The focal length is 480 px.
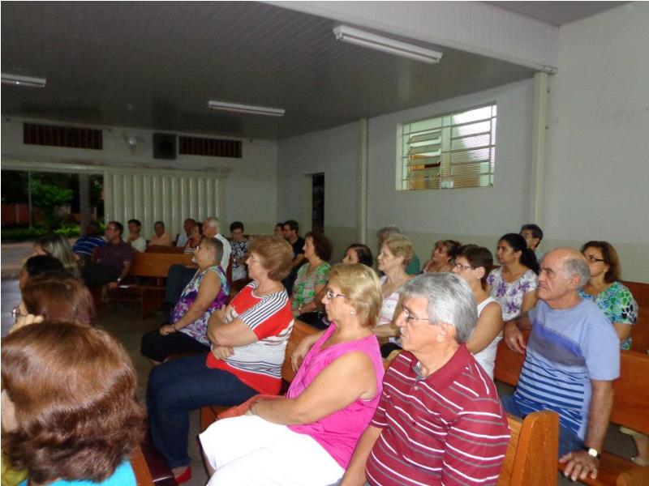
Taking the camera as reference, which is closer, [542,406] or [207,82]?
[542,406]

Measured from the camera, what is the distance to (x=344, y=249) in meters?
9.41

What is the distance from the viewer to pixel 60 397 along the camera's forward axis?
96 cm

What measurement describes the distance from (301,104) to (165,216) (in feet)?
14.4

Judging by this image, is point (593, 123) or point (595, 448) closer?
point (595, 448)

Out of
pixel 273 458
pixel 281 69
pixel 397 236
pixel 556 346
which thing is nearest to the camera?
pixel 273 458

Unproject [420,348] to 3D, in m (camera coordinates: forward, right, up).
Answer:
(1.48, 0.30, -0.33)

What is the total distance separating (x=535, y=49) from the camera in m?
5.39

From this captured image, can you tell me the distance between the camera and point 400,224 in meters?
8.06

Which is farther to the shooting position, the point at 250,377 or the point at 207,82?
the point at 207,82

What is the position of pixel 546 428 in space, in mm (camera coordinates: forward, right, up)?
(1503, 698, -583)

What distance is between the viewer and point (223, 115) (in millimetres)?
8719

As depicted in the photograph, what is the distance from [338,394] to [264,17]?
12.6ft

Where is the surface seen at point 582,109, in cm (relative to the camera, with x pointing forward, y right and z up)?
(536, 290, 150)

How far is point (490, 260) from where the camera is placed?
2809 millimetres

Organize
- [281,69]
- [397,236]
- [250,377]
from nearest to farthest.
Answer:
[250,377], [397,236], [281,69]

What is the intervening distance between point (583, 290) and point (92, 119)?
8.96 meters

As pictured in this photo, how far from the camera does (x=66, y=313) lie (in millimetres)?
1869

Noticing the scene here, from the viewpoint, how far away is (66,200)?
57.6ft

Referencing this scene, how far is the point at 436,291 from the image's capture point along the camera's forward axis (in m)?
1.50

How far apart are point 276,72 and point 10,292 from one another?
5.56 m

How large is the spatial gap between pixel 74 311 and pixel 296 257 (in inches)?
179

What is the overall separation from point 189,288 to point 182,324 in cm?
29
